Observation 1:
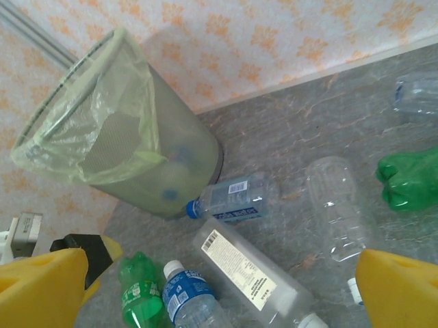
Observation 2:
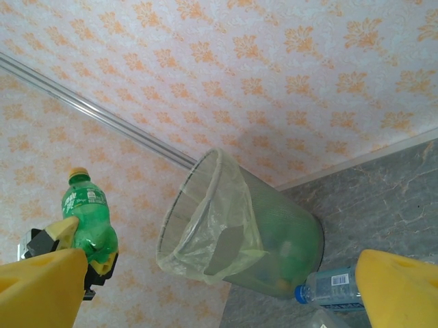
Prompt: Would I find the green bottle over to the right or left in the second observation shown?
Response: Left

